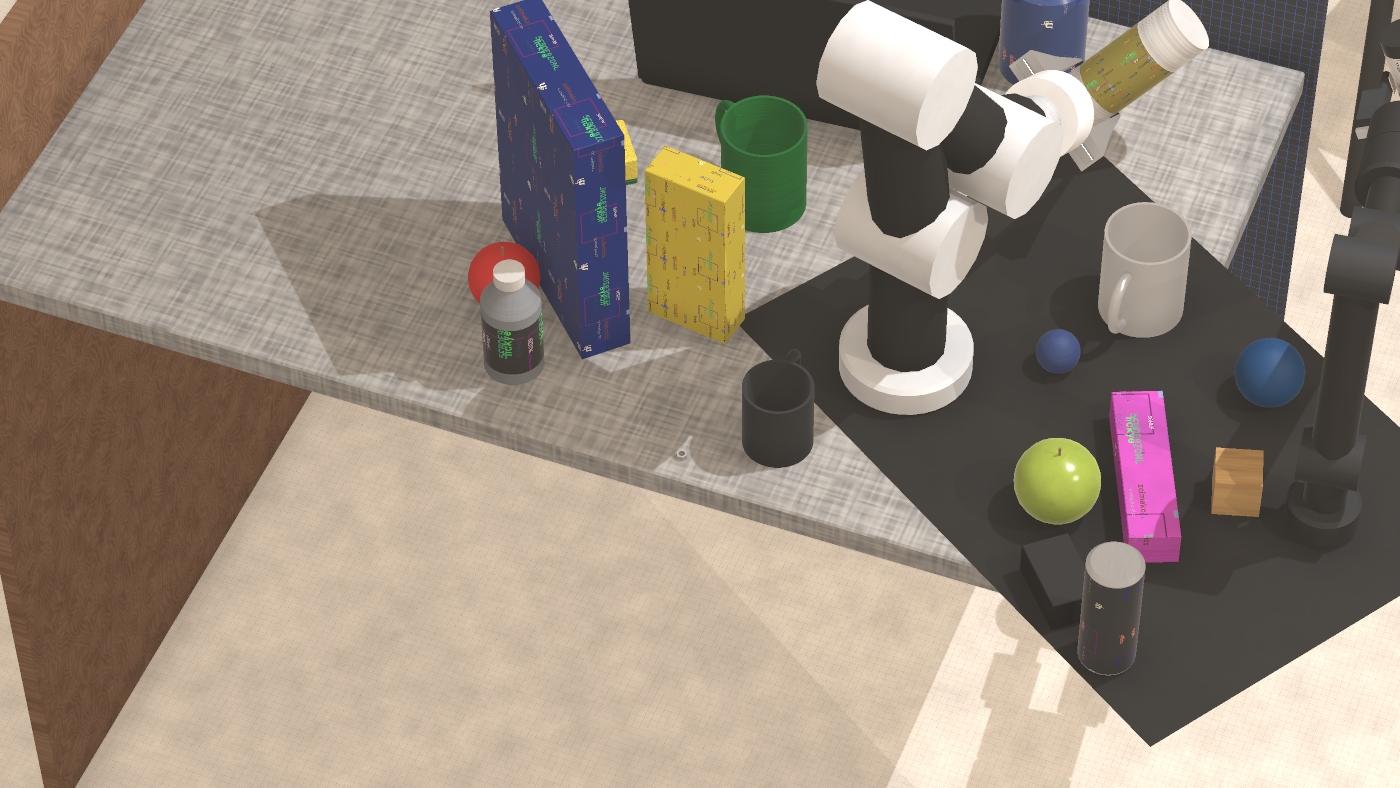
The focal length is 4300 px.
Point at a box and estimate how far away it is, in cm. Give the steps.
Position in the image: (562, 175)
Edge pixels: (553, 19), (573, 343)
Size in the image = sqrt((573 - 553)^2 + (343 - 19)^2) = 325 px
Actual size ≈ 32.3 cm
Depth = focal length * actual size / size in the image = 4300 * 32.3 / 325 = 427.4 cm
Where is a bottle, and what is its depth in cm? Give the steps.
Position in the image: (1141, 58)
Edge pixels: (1090, 94), (1197, 17)
Size in the image = sqrt((1197 - 1090)^2 + (94 - 17)^2) = 132 px
Actual size ≈ 12.8 cm
Depth = focal length * actual size / size in the image = 4300 * 12.8 / 132 = 417.0 cm
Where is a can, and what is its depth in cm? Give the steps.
Position in the image: (1111, 608)
Edge pixels: (1082, 605), (1140, 611)
Size in the image = sqrt((1140 - 1082)^2 + (611 - 605)^2) = 58 px
Actual size ≈ 5.1 cm
Depth = focal length * actual size / size in the image = 4300 * 5.1 / 58 = 378.1 cm
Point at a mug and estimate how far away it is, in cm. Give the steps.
Position in the image: (1144, 269)
Edge pixels: (1136, 336), (1151, 202)
Size in the image = sqrt((1151 - 1136)^2 + (336 - 202)^2) = 135 px
Actual size ≈ 13.0 cm
Depth = focal length * actual size / size in the image = 4300 * 13.0 / 135 = 414.1 cm
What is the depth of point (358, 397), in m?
4.150
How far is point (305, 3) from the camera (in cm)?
449.2
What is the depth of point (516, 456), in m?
5.244
